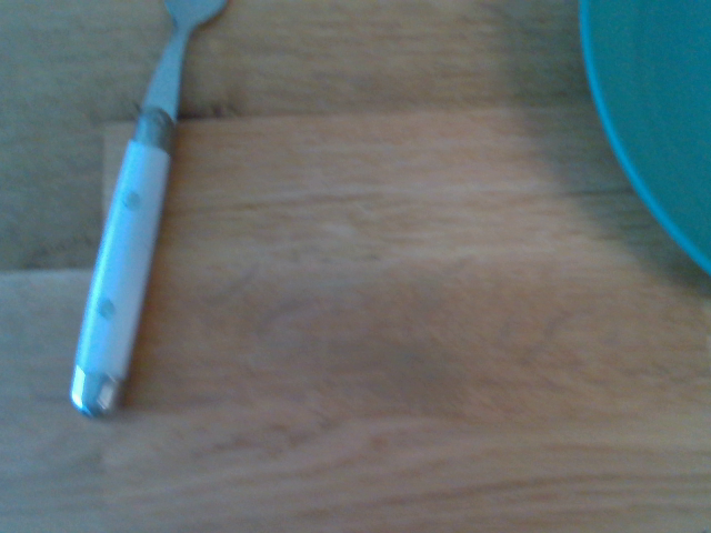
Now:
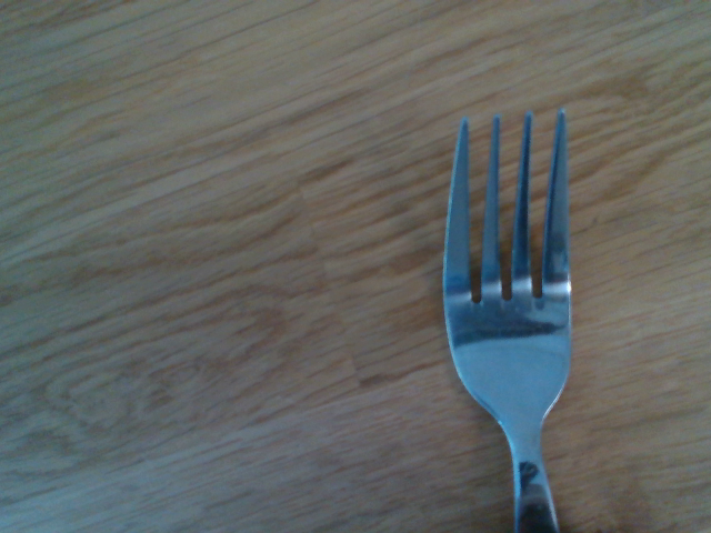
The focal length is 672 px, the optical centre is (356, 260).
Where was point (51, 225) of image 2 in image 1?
out of view
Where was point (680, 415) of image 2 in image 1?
[283, 52]
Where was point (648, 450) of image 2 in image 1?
[258, 65]
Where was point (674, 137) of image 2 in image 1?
out of view
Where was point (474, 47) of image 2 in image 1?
out of view
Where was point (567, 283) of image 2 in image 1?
out of view
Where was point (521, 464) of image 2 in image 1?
[181, 49]
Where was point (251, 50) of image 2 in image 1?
out of view
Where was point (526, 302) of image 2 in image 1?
out of view
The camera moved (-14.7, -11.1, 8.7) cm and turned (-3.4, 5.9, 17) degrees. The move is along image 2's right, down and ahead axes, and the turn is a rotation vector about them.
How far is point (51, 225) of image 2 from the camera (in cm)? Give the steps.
Match in image 1: out of view, so can't triangulate
Depth by eye: about 15.9 cm
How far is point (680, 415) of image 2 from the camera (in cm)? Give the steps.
Match in image 1: (283, 52)
Lens distortion: small
Corrected for the turn = (283, 52) rotated by (3.4, -5.9, -17) degrees = (144, 45)
Disparity in x = 144 - 680 = -536 px
Pixels from centre = 144 - 356 = -212 px
Depth = (focal length * move right - pixels from centre * move ahead) / disparity = (672 * (-14.7) - (-212) * 8.7) / (-536) = (-9878.4 - (-1844.4)) / (-536) = -8034 / (-536) = 15.0 cm
